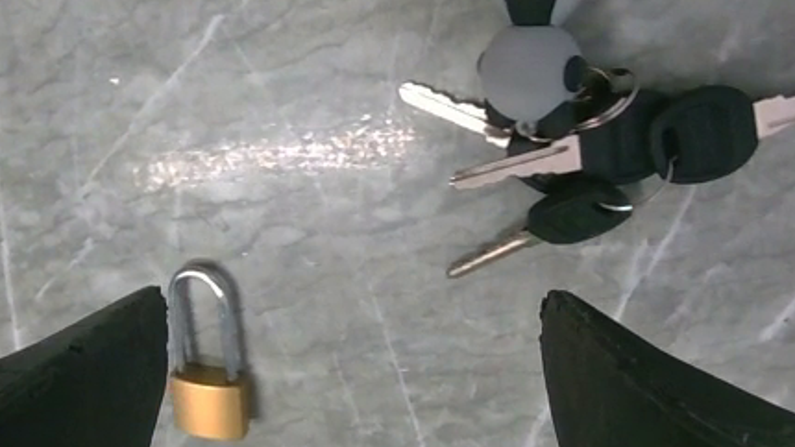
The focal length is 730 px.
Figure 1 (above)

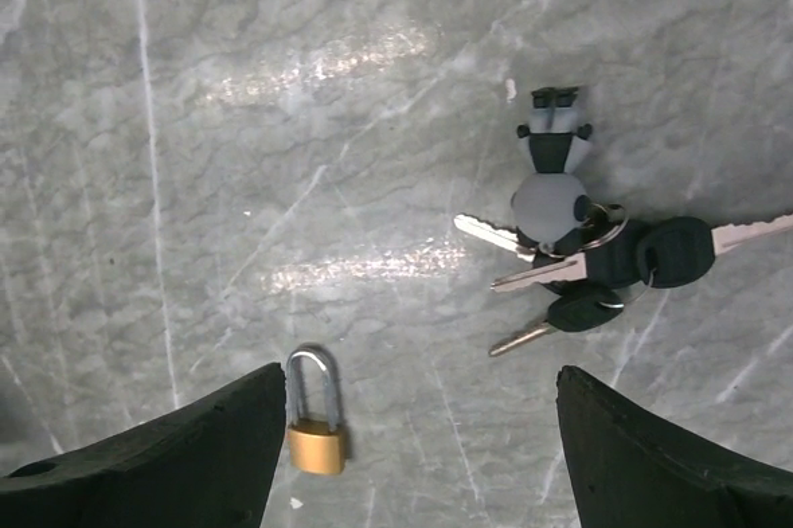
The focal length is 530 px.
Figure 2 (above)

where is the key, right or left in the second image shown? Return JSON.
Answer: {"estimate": "right"}
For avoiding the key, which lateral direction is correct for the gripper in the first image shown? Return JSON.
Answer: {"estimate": "left"}
